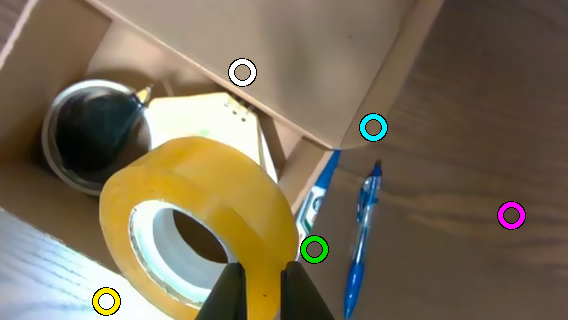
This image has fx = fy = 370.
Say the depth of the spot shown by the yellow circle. ~32.4cm
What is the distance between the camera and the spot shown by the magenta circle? ~34.6cm
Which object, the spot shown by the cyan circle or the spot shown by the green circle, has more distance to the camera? the spot shown by the green circle
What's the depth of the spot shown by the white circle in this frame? ~21.4cm
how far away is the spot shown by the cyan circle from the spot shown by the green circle ~16.7cm
